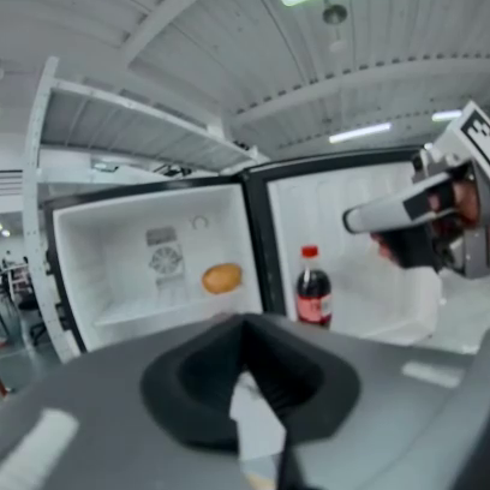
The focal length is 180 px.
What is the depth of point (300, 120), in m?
3.01
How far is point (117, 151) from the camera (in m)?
1.16
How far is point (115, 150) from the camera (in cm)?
114.5
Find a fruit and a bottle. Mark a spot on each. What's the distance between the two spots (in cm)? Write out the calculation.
Fruit: at (222, 276), depth ≈ 39.0 cm
Bottle: at (312, 291), depth ≈ 27.7 cm
Gap in the image plane ≈ 15.9 cm
Depth gap = 39.0 - 27.7 = 11.3 cm
Distance = √(gap in the image plane² + depth gap²) = √(15.9² + 11.3²) = 19.5 cm
